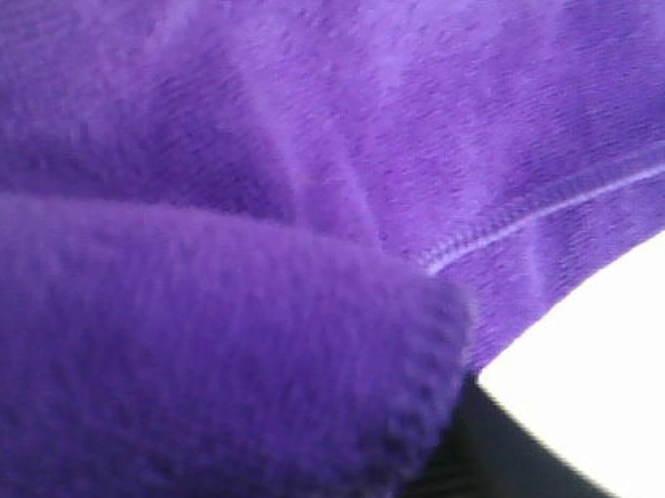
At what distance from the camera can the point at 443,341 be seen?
0.285 ft

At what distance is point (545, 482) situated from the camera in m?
0.081

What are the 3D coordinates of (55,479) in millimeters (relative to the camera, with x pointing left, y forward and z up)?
(24, 69, -20)

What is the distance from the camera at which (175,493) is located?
73 millimetres

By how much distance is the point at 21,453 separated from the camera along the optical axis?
0.068 metres

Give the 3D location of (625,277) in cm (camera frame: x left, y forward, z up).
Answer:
(-7.5, 21.1, -0.7)

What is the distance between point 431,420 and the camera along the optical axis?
0.278ft

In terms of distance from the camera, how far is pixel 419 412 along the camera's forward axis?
0.084 meters

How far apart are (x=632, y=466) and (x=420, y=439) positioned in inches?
6.57

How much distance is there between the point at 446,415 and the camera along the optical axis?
3.55 inches

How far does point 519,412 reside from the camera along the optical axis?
189mm

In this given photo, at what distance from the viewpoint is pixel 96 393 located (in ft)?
0.230

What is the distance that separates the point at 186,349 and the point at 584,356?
0.496ft

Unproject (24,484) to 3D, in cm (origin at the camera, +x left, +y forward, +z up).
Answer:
(2.6, 6.8, -2.0)

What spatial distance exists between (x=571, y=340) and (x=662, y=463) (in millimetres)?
67
